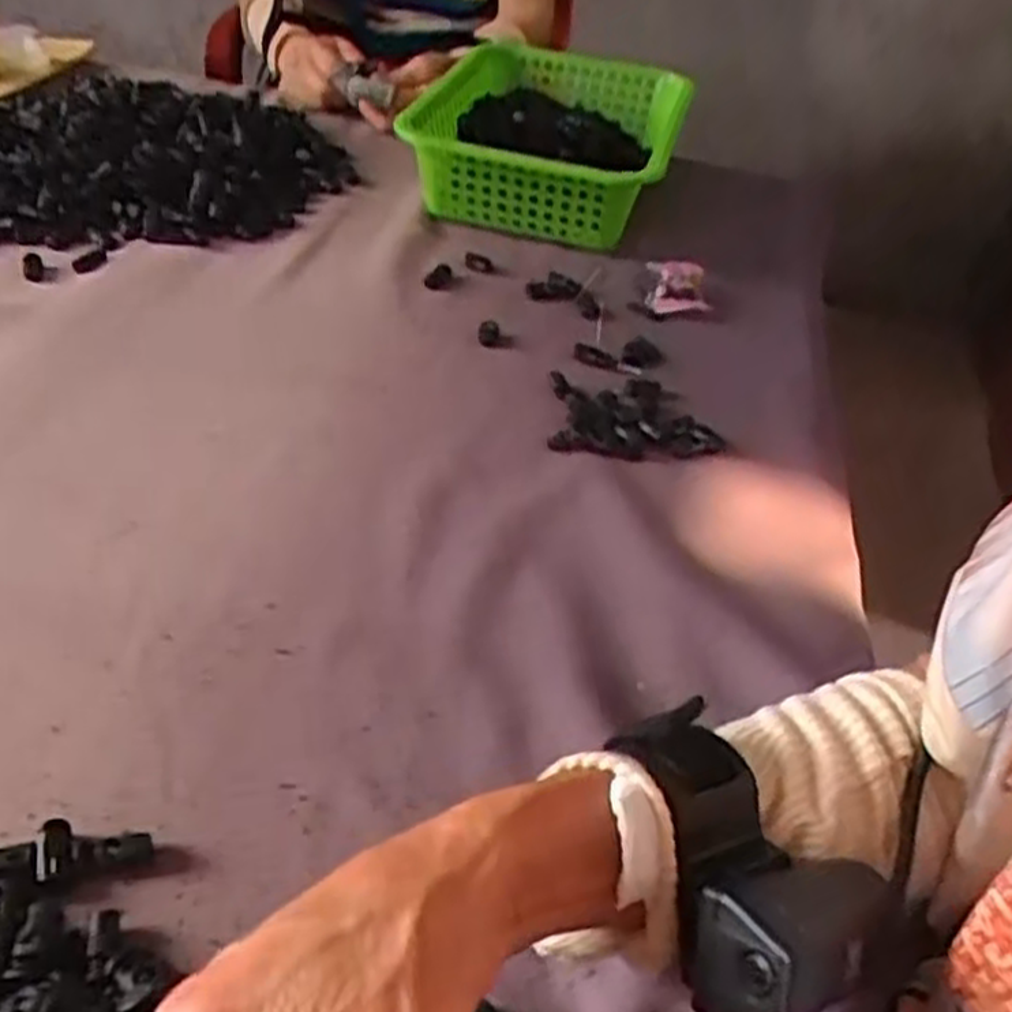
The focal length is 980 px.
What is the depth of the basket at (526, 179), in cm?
93.0
